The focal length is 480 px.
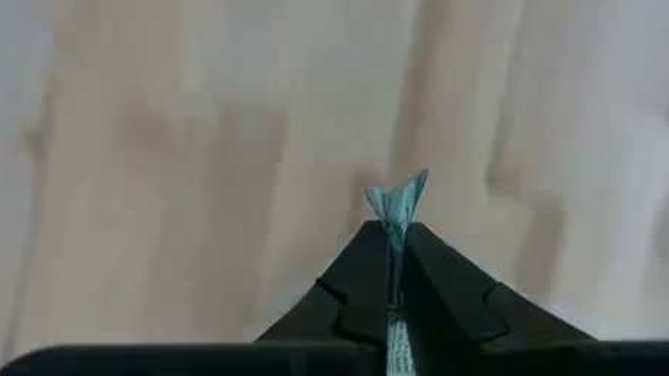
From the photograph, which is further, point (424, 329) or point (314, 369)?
point (424, 329)

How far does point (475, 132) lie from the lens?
7.91 inches

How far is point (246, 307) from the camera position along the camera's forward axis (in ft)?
0.68

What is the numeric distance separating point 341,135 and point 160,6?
8.4 cm

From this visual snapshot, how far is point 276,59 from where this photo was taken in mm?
188

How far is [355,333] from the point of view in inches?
2.41

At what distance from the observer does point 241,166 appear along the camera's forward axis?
7.66 inches

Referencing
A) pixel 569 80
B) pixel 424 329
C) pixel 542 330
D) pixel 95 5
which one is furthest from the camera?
pixel 569 80

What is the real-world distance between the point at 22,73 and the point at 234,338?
5.17 inches

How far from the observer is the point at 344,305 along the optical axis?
0.07 meters

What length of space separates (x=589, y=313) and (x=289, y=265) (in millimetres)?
143

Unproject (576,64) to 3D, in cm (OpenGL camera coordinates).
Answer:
(10.4, 5.3, -19.9)

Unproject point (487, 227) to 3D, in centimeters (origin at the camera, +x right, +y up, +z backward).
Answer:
(6.7, -1.7, -20.9)

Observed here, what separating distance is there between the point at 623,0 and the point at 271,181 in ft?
0.55

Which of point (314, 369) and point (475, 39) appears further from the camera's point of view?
point (475, 39)

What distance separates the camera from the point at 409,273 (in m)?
0.09

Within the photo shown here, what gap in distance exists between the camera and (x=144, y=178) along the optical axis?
19.2 centimetres

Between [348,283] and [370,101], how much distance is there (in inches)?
5.10

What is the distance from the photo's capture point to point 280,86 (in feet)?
0.62

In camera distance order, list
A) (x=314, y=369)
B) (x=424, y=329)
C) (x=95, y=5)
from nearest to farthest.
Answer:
(x=314, y=369), (x=424, y=329), (x=95, y=5)

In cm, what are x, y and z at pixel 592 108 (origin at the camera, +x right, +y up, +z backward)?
(11.3, 3.5, -20.4)

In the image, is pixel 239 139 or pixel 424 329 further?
pixel 239 139

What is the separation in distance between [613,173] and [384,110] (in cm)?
11.0
